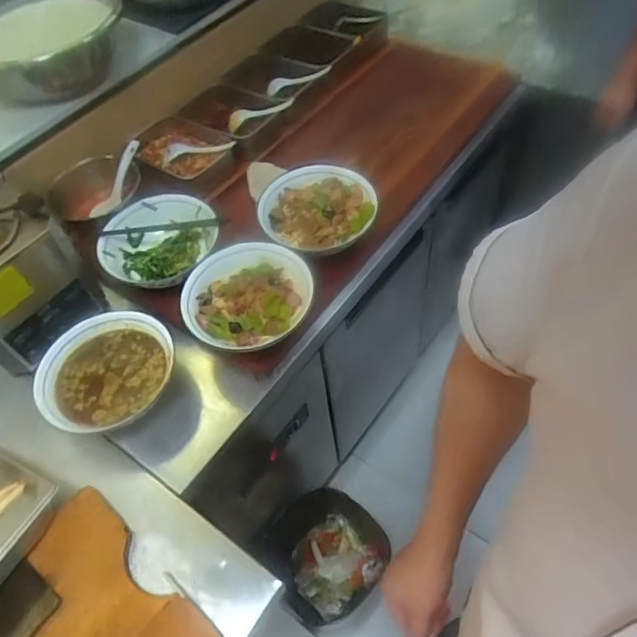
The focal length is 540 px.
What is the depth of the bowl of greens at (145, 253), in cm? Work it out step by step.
Opposite edges: (97, 240), (217, 240)
True size ~ 21.9 cm
Apparent size = 217 - 97 = 120 px
Depth = focal length * true size / apparent size = 540 * 21.9 / 120 = 98.5 cm
